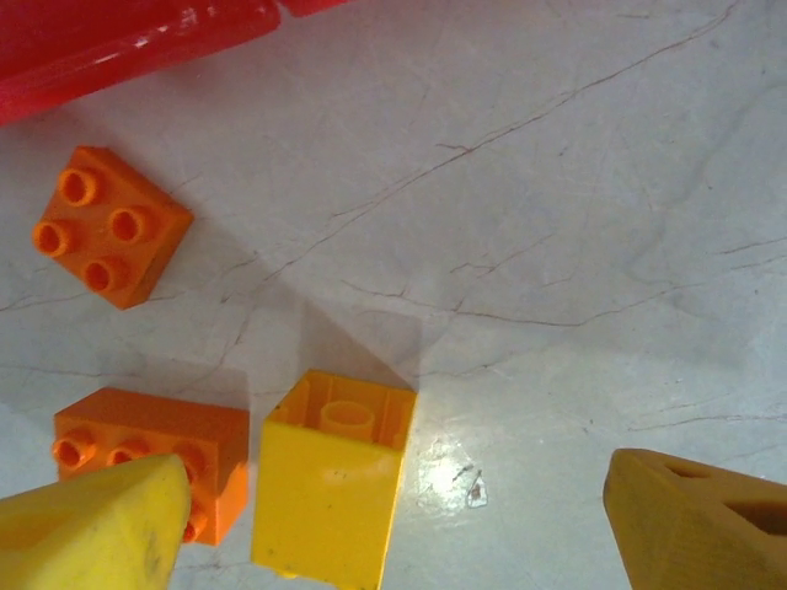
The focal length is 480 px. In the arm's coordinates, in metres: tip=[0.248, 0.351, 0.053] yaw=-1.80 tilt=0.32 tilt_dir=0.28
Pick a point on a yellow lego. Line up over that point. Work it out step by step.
Yellow lego: at (328, 479)
Spot straight below the gripper: (403, 449)
Offset right in the image ~ -0.016 m
Offset up in the image ~ -0.007 m
Image right, in the arm's axes = (cos(yaw), sin(yaw)) = (cos(-1.80), sin(-1.80)) = (-0.227, -0.974)
Image up, in the arm's axes = (-sin(yaw), cos(yaw)) = (0.974, -0.227)
Move = offset right * image right + offset up * image up = -0.016 * (-0.227, -0.974) + (-0.007) * (0.974, -0.227) = (-0.003, 0.017) m
Target = tip + move = (0.248, 0.351) + (-0.003, 0.017) = (0.245, 0.368) m
Distance to move = sqrt((-0.003)**2 + 0.017**2) = 0.017 m
Lined up already (within 0.02 m)? 0.017 < 0.02, so yes
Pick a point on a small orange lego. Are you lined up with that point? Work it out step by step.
Small orange lego: at (108, 225)
Spot straight below the gripper: (403, 449)
Offset right in the image ~ -0.076 m
Offset up in the image ~ 0.048 m
Image right, in the arm's axes = (cos(yaw), sin(yaw)) = (cos(-1.80), sin(-1.80)) = (-0.227, -0.974)
Image up, in the arm's axes = (-sin(yaw), cos(yaw)) = (0.974, -0.227)
Move = offset right * image right + offset up * image up = -0.076 * (-0.227, -0.974) + 0.048 * (0.974, -0.227) = (0.064, 0.063) m
Target = tip + move = (0.248, 0.351) + (0.064, 0.063) = (0.312, 0.414) m
Distance to move = sqrt(0.064**2 + 0.063**2) = 0.090 m
Lined up (within 0.02 m)? 0.090 >= 0.02, so no
